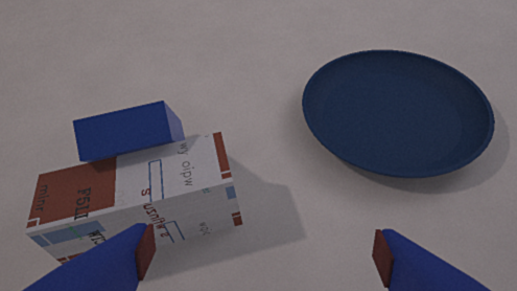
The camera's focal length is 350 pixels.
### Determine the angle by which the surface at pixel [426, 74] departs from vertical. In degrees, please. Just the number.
55

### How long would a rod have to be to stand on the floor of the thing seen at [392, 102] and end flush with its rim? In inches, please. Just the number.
0.5

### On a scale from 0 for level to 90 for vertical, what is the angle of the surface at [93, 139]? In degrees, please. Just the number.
36

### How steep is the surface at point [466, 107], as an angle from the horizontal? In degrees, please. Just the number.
34

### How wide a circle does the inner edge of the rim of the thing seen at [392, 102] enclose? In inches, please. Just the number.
5.3

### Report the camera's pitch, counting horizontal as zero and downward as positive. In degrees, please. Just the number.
49

